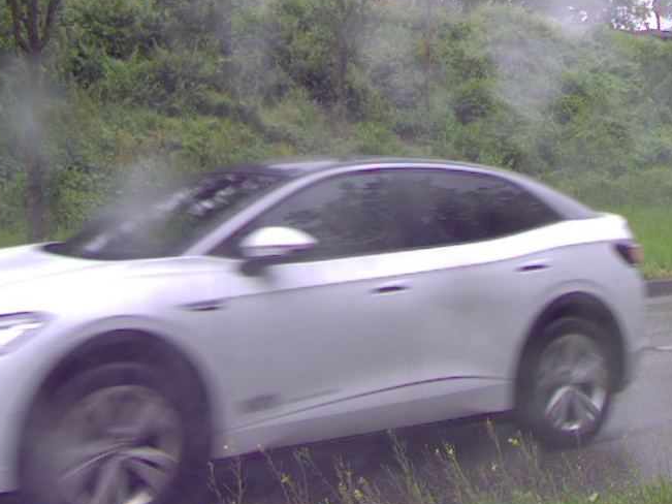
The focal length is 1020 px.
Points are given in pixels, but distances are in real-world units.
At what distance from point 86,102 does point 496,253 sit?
52.0 ft

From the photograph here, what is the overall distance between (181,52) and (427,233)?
58.6 ft

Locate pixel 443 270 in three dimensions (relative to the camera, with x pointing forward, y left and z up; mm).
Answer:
(5362, -543, -83)

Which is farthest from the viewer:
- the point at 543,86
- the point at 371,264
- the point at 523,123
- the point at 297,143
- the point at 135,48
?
the point at 543,86

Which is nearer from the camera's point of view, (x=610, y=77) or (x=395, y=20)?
(x=395, y=20)

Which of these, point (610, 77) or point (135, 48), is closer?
point (135, 48)

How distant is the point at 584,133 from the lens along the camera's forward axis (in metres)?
27.0

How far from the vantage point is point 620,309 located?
20.3 ft

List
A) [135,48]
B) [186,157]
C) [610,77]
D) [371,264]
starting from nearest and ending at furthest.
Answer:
[371,264]
[186,157]
[135,48]
[610,77]

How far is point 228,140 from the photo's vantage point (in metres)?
20.7

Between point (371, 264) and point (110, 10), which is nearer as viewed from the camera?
point (371, 264)

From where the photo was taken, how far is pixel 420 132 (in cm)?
2447

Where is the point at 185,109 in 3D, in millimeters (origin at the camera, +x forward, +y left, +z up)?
(20439, 3090, 2782)

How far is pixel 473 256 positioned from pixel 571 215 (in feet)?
3.00

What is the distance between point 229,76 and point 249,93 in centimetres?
79

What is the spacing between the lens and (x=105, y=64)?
819 inches

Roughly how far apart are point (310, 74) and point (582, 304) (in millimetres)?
18974

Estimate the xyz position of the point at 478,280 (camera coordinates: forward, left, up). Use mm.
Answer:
(5502, -739, -134)

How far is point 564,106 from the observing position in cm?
2903

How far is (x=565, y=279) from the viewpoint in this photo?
19.3 feet

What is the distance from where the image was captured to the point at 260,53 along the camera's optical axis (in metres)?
23.5

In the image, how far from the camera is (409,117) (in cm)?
2520

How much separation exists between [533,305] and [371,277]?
1.13 metres
